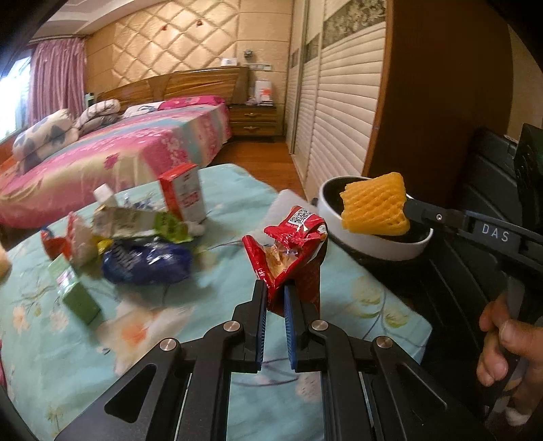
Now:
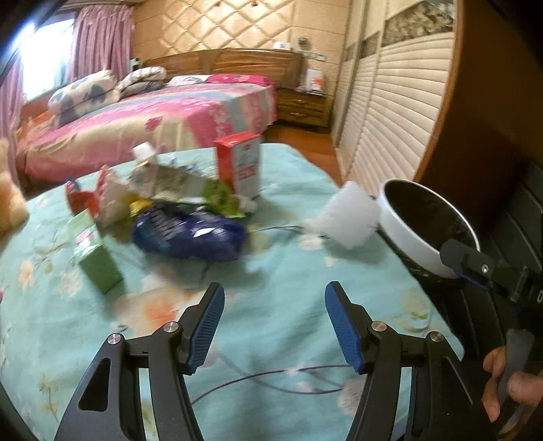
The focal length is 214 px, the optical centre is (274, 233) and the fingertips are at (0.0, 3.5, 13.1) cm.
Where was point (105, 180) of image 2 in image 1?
[73, 225]
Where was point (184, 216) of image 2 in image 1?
[139, 248]
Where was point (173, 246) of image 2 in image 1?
[135, 275]
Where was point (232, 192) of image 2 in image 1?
[180, 219]
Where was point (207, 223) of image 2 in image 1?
[159, 251]
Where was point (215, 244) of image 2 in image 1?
[167, 268]
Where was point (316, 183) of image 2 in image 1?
[259, 197]
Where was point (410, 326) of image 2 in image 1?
[362, 312]
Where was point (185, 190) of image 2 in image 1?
[138, 225]
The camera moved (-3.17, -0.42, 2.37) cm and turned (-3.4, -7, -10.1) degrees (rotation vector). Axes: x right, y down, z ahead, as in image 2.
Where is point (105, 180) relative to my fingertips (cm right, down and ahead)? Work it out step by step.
Same point in image 1: (73, 225)
Lens distortion: too large to triangulate
Depth by eye ≈ 20.5 cm
Right of the camera ≈ -21.9 cm
Down from the camera ≈ -6.8 cm
Offset = (right, down, depth) - fingertips = (-21.9, -6.8, 20.5) - (0.0, 3.5, 13.1) = (-21.9, -10.3, 7.4) cm
Would closing now pinch that exact spot? no
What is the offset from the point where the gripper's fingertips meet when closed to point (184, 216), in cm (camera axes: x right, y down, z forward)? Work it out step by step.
Same point in image 1: (139, 248)
Lens distortion: too large to triangulate
Depth by eye ≈ 18.2 cm
Right of the camera ≈ -8.2 cm
Down from the camera ≈ -1.6 cm
Offset = (right, down, depth) - fingertips = (-8.2, -1.6, 18.2) - (0.0, 3.5, 13.1) = (-8.2, -5.1, 5.1) cm
Would closing now pinch that exact spot? no
